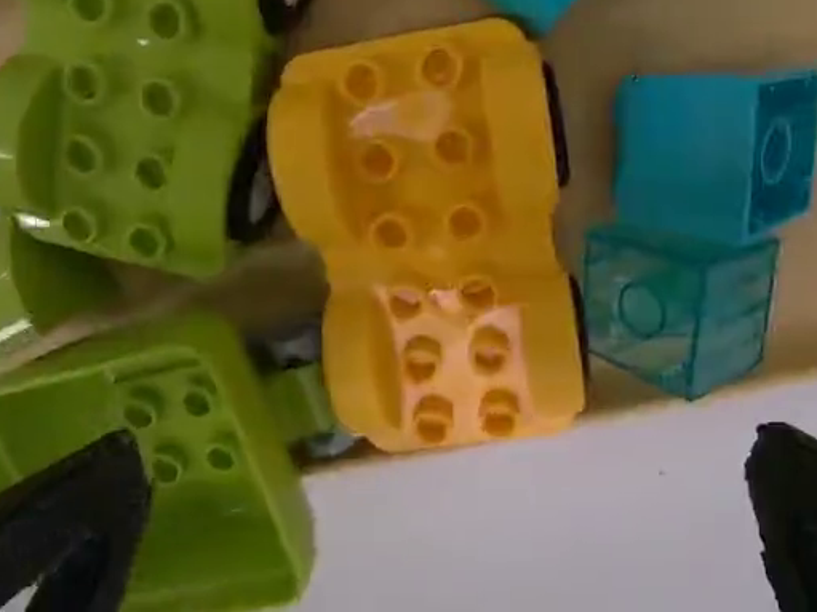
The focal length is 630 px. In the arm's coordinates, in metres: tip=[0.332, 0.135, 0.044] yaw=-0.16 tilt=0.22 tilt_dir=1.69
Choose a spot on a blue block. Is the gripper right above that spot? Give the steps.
Blue block: pixel (677, 307)
Spot straight below the gripper: (462, 336)
Offset right in the picture ≈ 0.046 m
Offset up in the picture ≈ 0.007 m
Picture right, in the arm's axes = (cos(yaw), sin(yaw)) = (cos(-0.16), sin(-0.16)) = (0.987, -0.159)
Picture up, in the arm's axes = (-sin(yaw), cos(yaw)) = (0.159, 0.987)
Move = offset right · picture right + offset up · picture up = 0.046 · (0.987, -0.159) + 0.007 · (0.159, 0.987) = (0.047, 0.000) m
New position = tip + move = (0.332, 0.135) + (0.047, 0.000) = (0.379, 0.135) m
Distance to move = √(0.047² + 0.000²) = 0.047 m
Lined up (within 0.02 m)? 0.047 ≥ 0.02, so no
